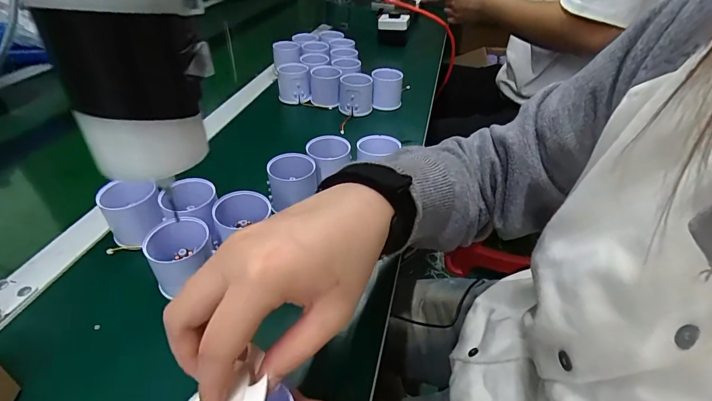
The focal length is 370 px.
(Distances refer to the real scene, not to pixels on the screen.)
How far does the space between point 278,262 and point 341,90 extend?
19.04 inches

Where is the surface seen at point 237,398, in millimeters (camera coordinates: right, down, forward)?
(-58, 97, 183)

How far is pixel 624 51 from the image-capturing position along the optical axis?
0.761 ft

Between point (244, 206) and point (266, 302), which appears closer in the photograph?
point (266, 302)

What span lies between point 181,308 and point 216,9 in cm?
113.2

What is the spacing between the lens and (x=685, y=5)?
20.2 cm

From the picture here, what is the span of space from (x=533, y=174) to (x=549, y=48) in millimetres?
748

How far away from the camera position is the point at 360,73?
61.8cm

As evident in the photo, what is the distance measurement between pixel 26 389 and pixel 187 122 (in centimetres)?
24.5

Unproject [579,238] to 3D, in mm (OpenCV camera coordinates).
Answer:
(146, 25, 246)

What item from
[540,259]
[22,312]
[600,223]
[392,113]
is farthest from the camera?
[392,113]

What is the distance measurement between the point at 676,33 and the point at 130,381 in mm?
437

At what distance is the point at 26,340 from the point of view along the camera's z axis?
0.287 meters

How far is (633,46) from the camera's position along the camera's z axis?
0.227 metres

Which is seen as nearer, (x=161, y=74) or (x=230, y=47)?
(x=161, y=74)

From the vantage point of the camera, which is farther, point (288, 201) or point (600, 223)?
point (288, 201)

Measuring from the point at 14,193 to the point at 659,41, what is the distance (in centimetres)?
96.1

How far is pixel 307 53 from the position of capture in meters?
0.685

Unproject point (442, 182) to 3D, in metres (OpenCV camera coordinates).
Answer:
(0.067, -0.014, 0.292)

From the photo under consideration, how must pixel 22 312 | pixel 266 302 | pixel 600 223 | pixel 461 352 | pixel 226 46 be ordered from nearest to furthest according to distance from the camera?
1. pixel 266 302
2. pixel 600 223
3. pixel 22 312
4. pixel 461 352
5. pixel 226 46

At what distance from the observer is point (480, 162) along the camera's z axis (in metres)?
0.321

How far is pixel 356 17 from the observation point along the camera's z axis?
961 millimetres

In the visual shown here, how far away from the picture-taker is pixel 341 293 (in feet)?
0.595
